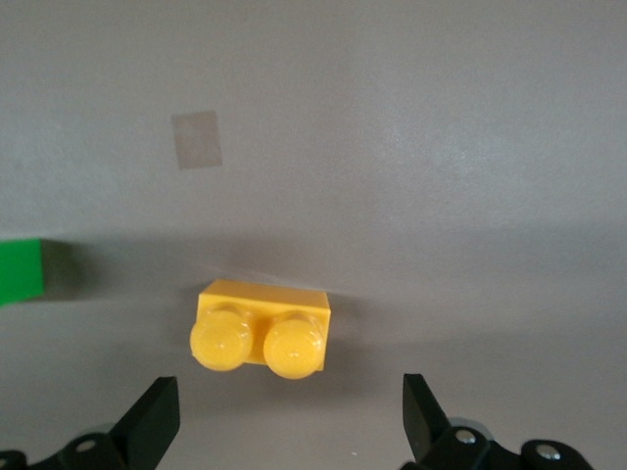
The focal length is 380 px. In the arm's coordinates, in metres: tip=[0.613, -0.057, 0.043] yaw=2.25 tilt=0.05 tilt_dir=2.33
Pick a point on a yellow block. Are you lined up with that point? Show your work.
Yellow block: at (263, 338)
Spot straight below the gripper: (292, 381)
Error right in the picture ≈ -0.014 m
Error up in the picture ≈ 0.015 m
Picture right, in the arm's axes = (cos(yaw), sin(yaw)) = (cos(2.25), sin(2.25)) = (-0.628, 0.778)
Picture up, in the arm's axes = (-sin(yaw), cos(yaw)) = (-0.778, -0.628)
Move = error right * picture right + error up * picture up = -0.014 * (-0.628, 0.778) + 0.015 * (-0.778, -0.628) = (-0.003, -0.020) m
New position = tip + move = (0.613, -0.057) + (-0.003, -0.020) = (0.610, -0.077) m
Length of the move = sqrt((-0.003)^2 + (-0.020)^2) = 0.02022 m
Lined up (within 0.02 m)? 0.02022 >= 0.02, so no
